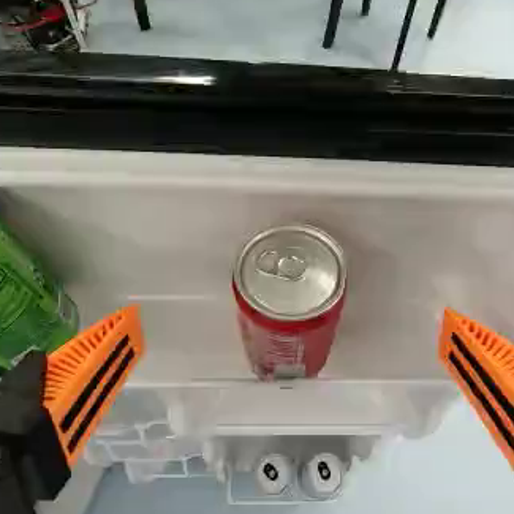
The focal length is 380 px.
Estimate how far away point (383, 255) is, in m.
0.228
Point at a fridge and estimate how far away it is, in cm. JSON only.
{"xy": [472, 195], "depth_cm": 17.0}
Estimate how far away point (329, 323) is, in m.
0.179
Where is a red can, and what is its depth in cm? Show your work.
Pixel: (288, 285)
Edge pixels: (238, 302), (342, 302)
Apparent size = 342 - 238 = 104 px
Physical size ≈ 4.7 cm
Depth = focal length × physical size / apparent size = 380 × 4.7 / 104 = 17.2 cm
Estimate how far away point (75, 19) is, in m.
1.345
